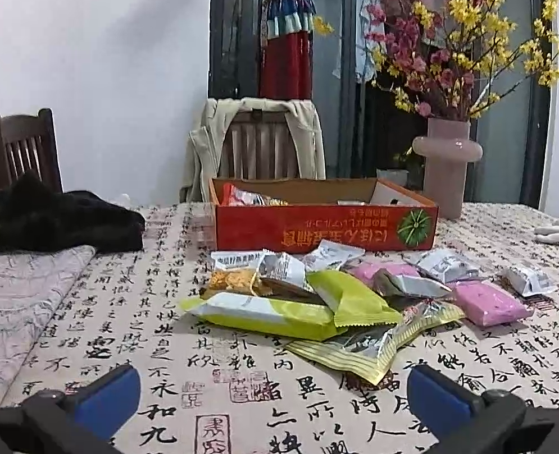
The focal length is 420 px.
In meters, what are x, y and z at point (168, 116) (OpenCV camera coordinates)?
(-0.541, -0.552, 1.978)

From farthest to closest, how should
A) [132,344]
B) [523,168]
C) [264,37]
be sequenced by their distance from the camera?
[523,168] > [264,37] > [132,344]

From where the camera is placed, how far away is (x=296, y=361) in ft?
1.07

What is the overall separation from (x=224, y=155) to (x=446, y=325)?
129.5cm

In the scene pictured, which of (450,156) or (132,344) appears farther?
(450,156)

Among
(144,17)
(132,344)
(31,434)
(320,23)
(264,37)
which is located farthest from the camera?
(144,17)

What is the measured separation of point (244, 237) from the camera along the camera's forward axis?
0.55 m

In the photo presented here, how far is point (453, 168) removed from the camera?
0.79 meters

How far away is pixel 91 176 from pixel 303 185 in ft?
4.71

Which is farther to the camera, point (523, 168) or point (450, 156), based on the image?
point (523, 168)

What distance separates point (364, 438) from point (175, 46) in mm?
2043

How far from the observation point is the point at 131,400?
11.9cm

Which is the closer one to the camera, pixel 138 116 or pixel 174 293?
pixel 174 293

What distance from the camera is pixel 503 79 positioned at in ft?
7.91

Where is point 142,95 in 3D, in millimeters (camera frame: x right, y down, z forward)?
(-654, -649, 1894)

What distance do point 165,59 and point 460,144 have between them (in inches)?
62.86

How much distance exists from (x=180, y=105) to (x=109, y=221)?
5.021 feet

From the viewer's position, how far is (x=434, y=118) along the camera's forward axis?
794 mm

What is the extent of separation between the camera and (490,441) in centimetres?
6.7

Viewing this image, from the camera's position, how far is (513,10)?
2.32 meters

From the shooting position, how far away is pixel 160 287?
17.87 inches

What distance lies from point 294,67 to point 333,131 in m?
0.88

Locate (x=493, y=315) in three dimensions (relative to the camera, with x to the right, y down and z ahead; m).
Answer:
(0.211, 0.083, 0.369)
